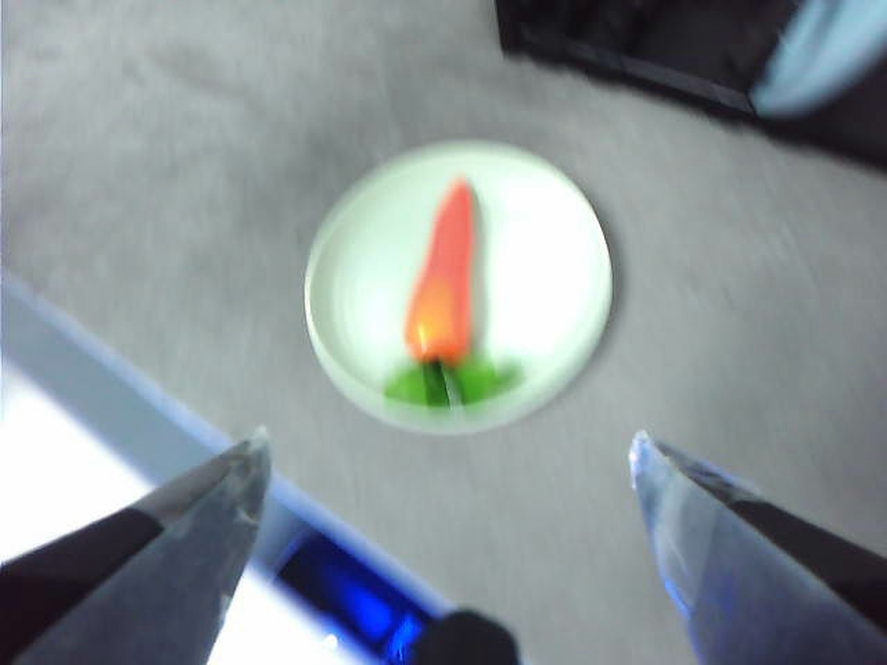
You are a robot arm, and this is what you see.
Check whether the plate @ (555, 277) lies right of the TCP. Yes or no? yes
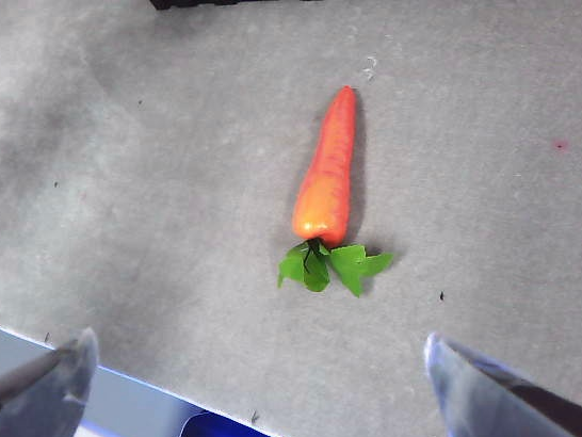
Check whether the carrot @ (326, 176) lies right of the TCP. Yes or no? yes
